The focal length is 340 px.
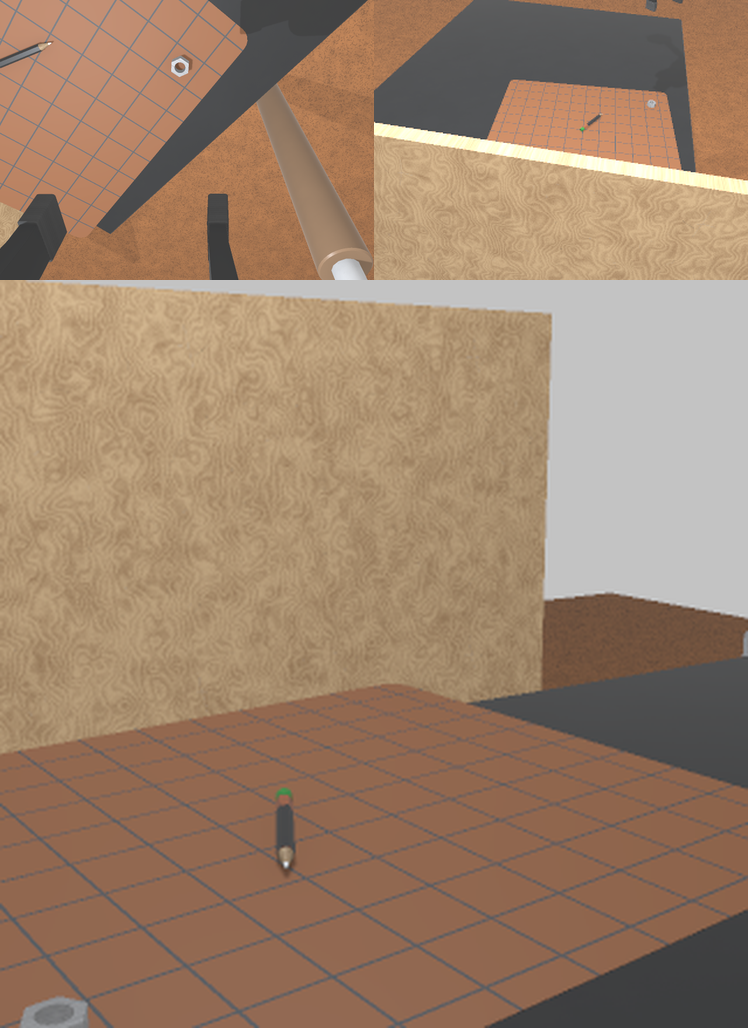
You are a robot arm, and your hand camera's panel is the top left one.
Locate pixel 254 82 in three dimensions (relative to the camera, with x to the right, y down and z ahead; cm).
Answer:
(8.1, -6.8, 40.9)

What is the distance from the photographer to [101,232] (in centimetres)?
171.9

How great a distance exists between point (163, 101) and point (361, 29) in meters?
1.06

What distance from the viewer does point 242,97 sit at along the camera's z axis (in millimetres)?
419

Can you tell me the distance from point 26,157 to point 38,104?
0.274 ft

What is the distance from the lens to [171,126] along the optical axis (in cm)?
44.1

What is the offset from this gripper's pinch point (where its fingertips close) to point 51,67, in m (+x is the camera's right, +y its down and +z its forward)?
(-0.130, -0.119, 0.236)

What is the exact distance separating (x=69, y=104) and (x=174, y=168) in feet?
0.52

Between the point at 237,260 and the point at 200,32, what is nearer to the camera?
the point at 200,32

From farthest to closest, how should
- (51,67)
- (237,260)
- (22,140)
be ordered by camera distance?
1. (237,260)
2. (22,140)
3. (51,67)

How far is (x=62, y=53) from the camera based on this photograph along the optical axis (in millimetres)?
397

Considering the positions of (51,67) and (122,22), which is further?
(51,67)

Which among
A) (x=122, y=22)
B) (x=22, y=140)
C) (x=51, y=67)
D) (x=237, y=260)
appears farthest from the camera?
(x=237, y=260)

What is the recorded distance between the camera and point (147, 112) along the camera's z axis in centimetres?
43.2

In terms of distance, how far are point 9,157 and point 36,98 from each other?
0.332 ft

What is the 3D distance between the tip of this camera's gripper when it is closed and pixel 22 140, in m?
0.34

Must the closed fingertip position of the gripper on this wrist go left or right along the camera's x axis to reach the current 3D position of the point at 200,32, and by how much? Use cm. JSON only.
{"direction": "right", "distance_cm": 4.1}

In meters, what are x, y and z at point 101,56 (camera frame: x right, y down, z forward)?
(-0.096, -0.095, 0.398)

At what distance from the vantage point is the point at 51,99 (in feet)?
1.40

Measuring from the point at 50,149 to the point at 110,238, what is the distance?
4.532 ft

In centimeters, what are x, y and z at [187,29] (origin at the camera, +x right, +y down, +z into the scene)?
(0.1, -12.1, 37.9)

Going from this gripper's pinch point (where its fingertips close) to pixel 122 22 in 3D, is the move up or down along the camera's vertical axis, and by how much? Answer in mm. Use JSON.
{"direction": "up", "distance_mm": 164}

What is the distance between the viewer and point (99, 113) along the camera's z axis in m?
0.43

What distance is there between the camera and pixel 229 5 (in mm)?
365

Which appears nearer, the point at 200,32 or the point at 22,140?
the point at 200,32

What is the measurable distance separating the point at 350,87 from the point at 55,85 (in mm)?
1197

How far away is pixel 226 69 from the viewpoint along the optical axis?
0.40 metres
